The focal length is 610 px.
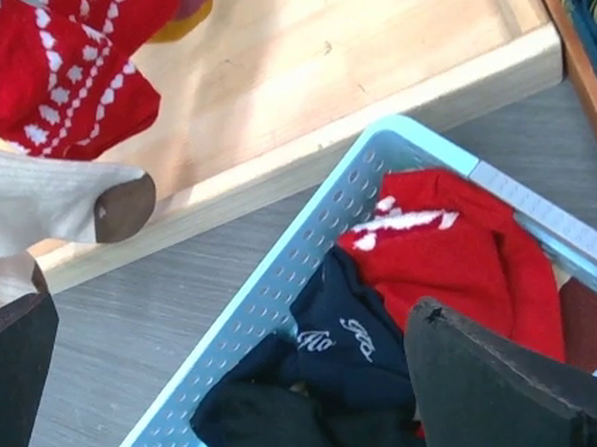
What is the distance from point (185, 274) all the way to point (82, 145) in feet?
0.526

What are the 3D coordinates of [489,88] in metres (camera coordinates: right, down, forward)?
(0.116, -0.083, 0.390)

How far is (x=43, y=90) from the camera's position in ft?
1.038

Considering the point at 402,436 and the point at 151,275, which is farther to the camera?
the point at 151,275

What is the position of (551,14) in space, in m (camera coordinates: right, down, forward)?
(0.146, -0.121, 0.372)

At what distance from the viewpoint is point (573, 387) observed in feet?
0.298

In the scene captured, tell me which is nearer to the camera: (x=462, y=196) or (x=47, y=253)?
(x=462, y=196)

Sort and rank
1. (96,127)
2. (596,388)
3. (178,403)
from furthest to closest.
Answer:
(178,403) > (96,127) > (596,388)

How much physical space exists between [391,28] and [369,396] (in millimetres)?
266

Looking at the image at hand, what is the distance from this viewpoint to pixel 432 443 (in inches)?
5.23

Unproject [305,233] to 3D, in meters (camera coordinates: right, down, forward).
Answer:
(0.003, 0.006, 0.377)

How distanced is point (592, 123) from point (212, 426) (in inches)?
12.21

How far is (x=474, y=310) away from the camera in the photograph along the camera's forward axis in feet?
1.140

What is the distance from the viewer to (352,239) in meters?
0.365

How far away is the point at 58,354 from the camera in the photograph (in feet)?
1.719

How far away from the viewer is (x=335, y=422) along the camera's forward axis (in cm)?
35.2

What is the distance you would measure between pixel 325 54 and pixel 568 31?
0.581 feet

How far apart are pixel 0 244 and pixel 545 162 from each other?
1.121 feet

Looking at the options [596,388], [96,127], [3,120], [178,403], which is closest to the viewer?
[596,388]

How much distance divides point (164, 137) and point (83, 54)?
0.634ft

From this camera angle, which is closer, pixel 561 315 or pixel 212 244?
pixel 561 315

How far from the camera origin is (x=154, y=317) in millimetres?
492

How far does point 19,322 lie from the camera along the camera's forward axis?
0.395 feet
